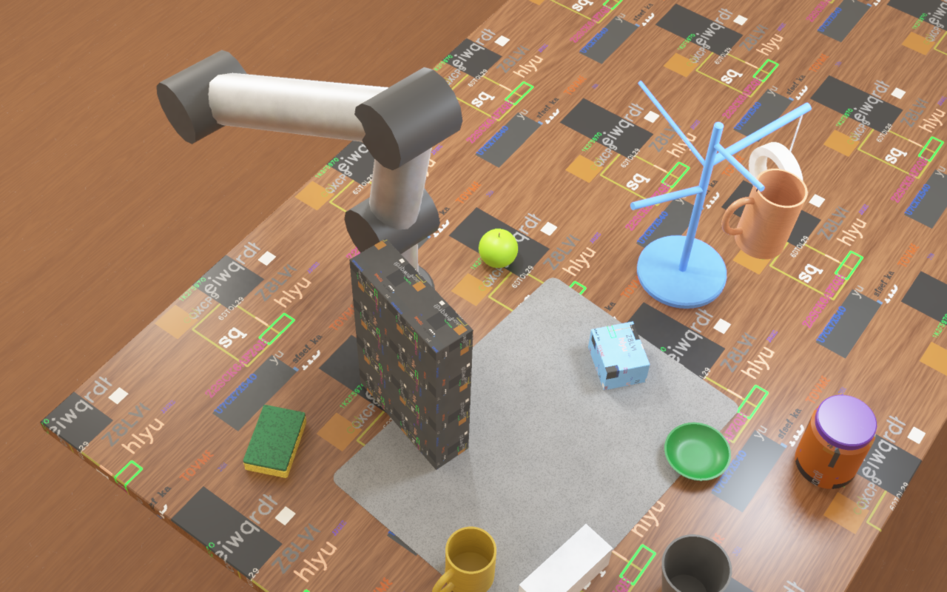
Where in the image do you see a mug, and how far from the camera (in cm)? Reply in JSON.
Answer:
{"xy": [468, 562], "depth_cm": 170.0}

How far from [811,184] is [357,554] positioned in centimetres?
101.7

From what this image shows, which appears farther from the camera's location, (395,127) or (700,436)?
(700,436)

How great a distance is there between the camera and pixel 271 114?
165.7 cm

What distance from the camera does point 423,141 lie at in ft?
5.147

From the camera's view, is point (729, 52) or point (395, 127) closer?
point (395, 127)

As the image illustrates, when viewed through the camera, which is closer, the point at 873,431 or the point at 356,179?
the point at 873,431

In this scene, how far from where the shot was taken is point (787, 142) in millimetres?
2201

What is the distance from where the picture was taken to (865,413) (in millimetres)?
1720

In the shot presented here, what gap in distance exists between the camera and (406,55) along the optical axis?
10.651ft

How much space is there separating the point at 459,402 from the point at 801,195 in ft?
1.839

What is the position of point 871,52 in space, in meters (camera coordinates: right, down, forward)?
(0.751, -0.460, 2.349)

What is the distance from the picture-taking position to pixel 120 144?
3033 mm

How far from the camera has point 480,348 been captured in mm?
1918

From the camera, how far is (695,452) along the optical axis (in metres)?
1.812

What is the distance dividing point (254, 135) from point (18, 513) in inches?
42.96

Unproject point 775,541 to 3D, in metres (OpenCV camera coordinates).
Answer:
(0.422, 0.342, 1.736)

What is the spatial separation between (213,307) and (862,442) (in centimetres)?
99.0
